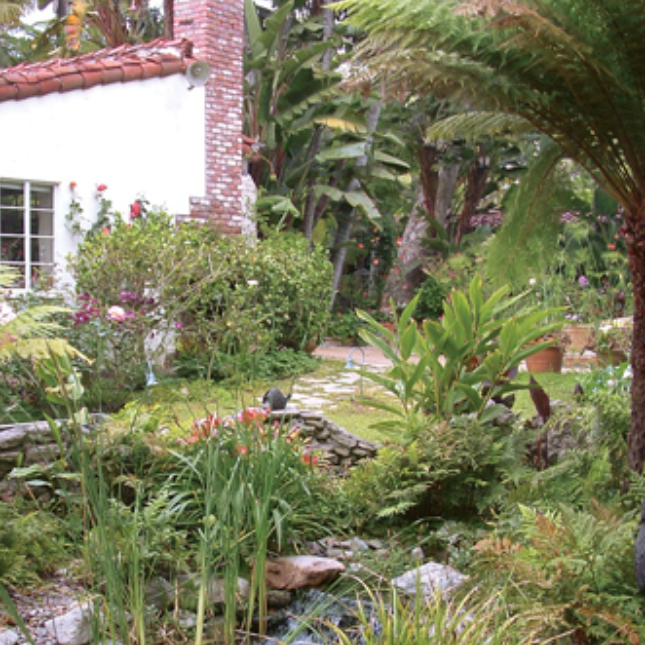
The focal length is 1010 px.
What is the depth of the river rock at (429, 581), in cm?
517.8
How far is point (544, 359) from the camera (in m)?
10.727
